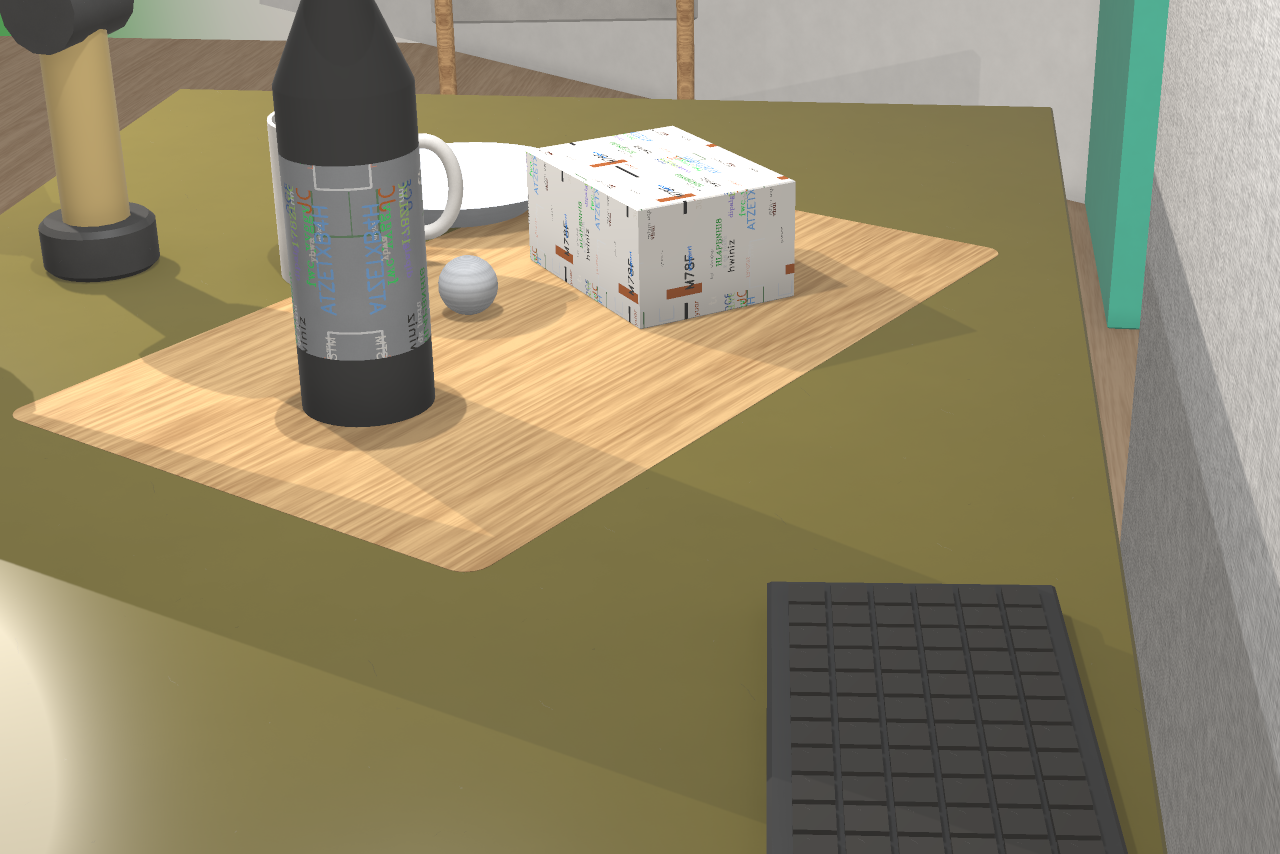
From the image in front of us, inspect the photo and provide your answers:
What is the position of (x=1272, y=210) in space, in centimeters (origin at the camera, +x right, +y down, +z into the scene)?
(35.3, -12.1, 110.6)

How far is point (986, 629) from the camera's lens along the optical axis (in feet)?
2.794

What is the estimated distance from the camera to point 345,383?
3.581 ft

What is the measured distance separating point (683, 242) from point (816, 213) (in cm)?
24.2

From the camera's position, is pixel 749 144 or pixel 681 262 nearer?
pixel 681 262

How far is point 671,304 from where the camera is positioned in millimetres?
1235

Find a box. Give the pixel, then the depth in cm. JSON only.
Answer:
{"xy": [661, 224], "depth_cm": 121.1}

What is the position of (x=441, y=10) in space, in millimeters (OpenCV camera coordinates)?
(-311, -653, 3105)

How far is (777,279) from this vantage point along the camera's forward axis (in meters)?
1.269

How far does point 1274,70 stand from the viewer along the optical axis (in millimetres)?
1120

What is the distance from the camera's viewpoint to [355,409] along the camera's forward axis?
1097 millimetres

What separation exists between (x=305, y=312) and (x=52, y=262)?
0.327m

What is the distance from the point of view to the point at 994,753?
765 mm

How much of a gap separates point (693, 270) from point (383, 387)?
237 mm

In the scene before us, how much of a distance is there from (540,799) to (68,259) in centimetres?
69.8

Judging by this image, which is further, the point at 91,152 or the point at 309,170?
the point at 91,152

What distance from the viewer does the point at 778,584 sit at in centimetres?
89.8

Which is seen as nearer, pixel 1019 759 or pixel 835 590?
pixel 1019 759
